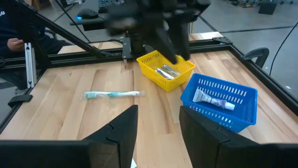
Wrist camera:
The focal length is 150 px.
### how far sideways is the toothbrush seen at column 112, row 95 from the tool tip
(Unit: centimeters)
11.4 centimeters left.

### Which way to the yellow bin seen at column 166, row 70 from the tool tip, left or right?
Right.

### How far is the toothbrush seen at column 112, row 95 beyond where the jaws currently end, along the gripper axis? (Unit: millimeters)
~300 millimeters.

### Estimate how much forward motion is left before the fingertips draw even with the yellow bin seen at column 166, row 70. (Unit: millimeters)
~389 millimeters.

